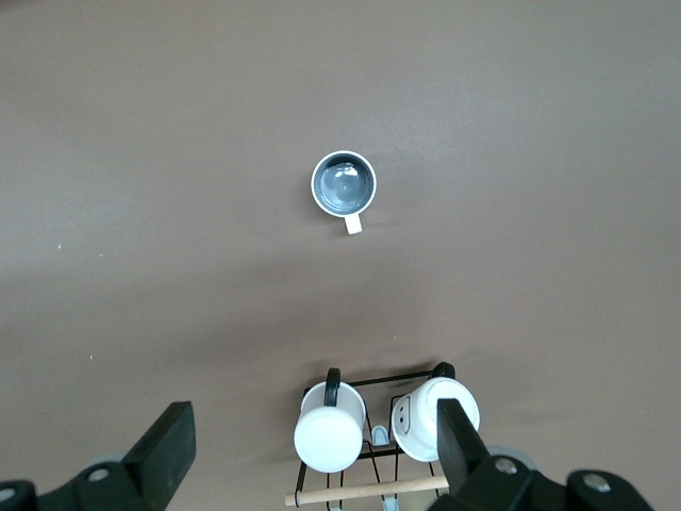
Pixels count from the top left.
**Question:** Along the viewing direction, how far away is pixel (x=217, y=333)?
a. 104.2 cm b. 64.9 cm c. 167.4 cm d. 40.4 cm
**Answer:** b

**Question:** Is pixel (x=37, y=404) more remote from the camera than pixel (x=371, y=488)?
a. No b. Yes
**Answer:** b

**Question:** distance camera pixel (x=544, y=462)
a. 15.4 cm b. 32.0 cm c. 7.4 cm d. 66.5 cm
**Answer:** d

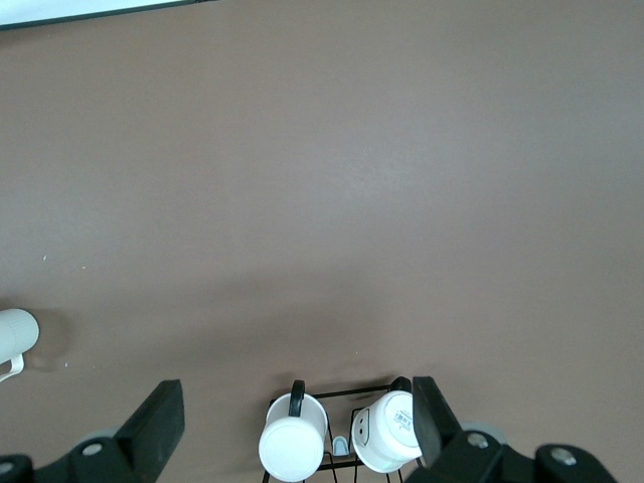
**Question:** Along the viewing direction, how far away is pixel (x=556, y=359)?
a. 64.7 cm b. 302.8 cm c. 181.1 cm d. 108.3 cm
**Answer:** a

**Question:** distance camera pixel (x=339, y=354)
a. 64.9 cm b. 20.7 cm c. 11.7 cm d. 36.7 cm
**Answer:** a

